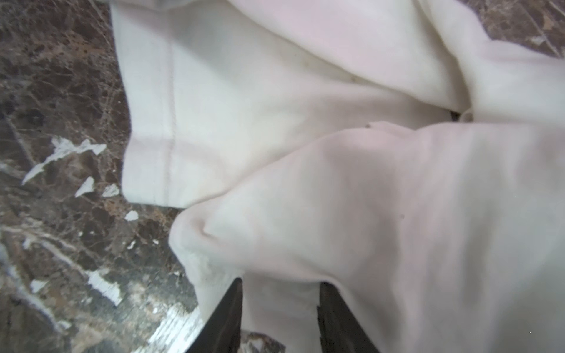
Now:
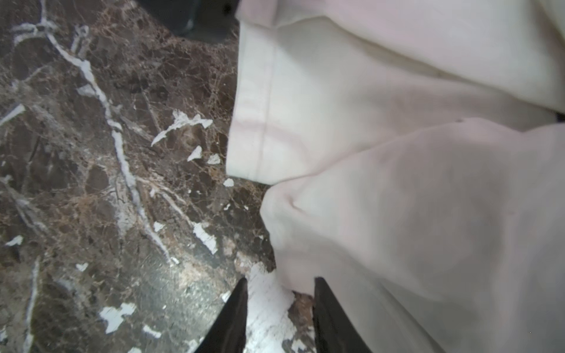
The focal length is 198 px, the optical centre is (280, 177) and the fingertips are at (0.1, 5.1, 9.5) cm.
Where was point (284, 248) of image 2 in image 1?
[202, 281]
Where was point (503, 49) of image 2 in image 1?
[400, 52]
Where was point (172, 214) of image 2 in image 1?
[57, 267]
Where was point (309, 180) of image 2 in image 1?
[219, 201]
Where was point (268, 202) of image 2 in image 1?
[176, 232]
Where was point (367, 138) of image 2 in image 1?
[285, 147]
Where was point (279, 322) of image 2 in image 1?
out of view
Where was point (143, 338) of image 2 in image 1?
out of view
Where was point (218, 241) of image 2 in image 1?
[122, 288]
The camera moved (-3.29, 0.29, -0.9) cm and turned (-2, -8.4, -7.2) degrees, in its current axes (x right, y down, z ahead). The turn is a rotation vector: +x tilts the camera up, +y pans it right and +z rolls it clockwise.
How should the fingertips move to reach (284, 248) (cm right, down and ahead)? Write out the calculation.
Match in image 1: (202, 281)
Lens distortion: small
Without the rotation = (202, 281) rotated by (2, 8.4, 7.2) degrees = (224, 260)
Disparity in x = 224 - 284 = -60 px
Pixels from centre = 224 - 280 = -56 px
Depth = (focal length × move right - pixels from centre × move ahead) / disparity = (198 × (-3.29) - (-56) × (-0.9)) / (-60) = (-651.42 - 50.4) / (-60) = -701.82 / (-60) = 11.7 cm
Right of the camera ≈ 0.3 cm
Down from the camera ≈ 3.9 cm
Offset = (right, down, depth) - fingertips = (0.3, 3.9, 11.7) - (0.1, 5.1, 9.5) = (0.2, -1.2, 2.2) cm
Between the fingers? no
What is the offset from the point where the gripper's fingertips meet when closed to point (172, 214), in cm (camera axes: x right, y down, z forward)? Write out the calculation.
Match in image 1: (57, 267)
Lens distortion: small
Without the rotation = (57, 267) rotated by (2, 8.4, 7.2) degrees = (109, 225)
Disparity in x = 109 - 172 = -63 px
Pixels from centre = 109 - 280 = -171 px
Depth = (focal length × move right - pixels from centre × move ahead) / disparity = (198 × (-3.29) - (-171) × (-0.9)) / (-63) = (-651.42 - 153.9) / (-63) = -805.32 / (-63) = 12.8 cm
Right of the camera = (x - centre x) × depth / focal length = (172 - 280) × 12.8 / 198 = -7.0 cm
Down from the camera = (y - centre y) × depth / focal length = (214 - 177) × 12.8 / 198 = 2.4 cm
Offset = (right, down, depth) - fingertips = (-7.0, 2.4, 12.8) - (0.1, 5.1, 9.5) = (-7.1, -2.7, 3.3) cm
Between the fingers? no
